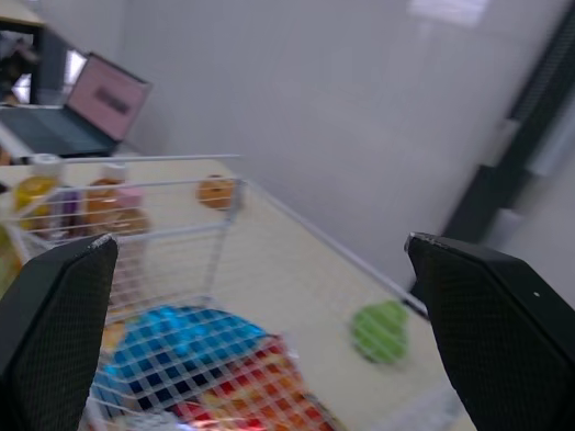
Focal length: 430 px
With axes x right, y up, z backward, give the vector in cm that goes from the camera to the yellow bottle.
(-20.3, 5.0, -47.8)
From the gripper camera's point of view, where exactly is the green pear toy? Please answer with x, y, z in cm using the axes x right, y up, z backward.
(18.7, -14.7, -53.3)
